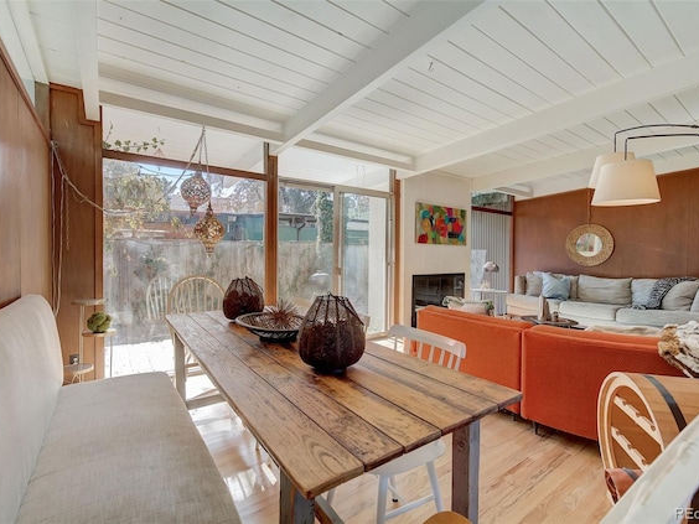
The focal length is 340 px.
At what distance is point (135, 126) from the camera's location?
9.69ft

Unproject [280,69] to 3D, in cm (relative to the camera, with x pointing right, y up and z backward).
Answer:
(-46, 131, -231)

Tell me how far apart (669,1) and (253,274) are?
3.55 metres

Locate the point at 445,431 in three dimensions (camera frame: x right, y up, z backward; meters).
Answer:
(0.24, -0.43, -0.85)

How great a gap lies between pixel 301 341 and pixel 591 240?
20.8 feet

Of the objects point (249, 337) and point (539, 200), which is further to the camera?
point (539, 200)

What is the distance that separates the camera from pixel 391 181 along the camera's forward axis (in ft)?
15.5

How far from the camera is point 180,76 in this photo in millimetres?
2455

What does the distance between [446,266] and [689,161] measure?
3.67m

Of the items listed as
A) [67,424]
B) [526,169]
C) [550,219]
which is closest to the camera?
[67,424]

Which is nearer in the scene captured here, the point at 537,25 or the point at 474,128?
the point at 537,25

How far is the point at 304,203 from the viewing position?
396 centimetres

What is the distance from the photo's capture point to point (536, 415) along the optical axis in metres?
2.18

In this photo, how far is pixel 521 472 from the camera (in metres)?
1.83

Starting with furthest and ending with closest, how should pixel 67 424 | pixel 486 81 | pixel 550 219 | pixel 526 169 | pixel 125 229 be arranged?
pixel 550 219, pixel 526 169, pixel 125 229, pixel 486 81, pixel 67 424

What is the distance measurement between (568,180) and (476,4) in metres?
5.54

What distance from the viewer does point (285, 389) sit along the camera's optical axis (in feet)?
3.49

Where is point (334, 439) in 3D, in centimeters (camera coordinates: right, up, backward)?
(-3, -42, -80)

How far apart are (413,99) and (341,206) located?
5.70ft

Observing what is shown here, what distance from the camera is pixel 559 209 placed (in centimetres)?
612

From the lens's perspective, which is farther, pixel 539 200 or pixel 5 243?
pixel 539 200

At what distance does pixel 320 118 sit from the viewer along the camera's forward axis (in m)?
2.65

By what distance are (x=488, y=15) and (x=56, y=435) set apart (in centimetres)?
276
